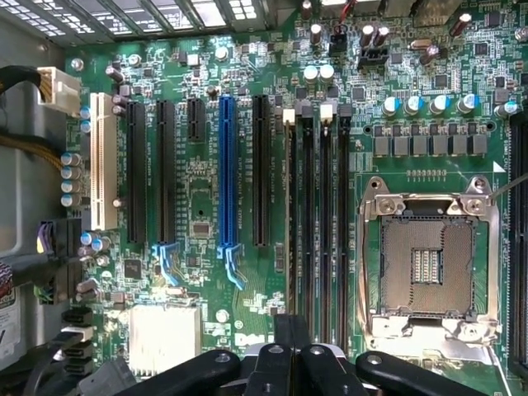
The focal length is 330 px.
Edge to edge, how wide is the open socket in inches? Round it. Spell it out. Three inches
Please determine how far apart the open socket located at (429,264) and the board located at (198,190) are. I need it in inches. Round it. Spell it out. Six inches
Say the depth of the open socket. I need it in inches. Round it. Spell it out. Seven inches
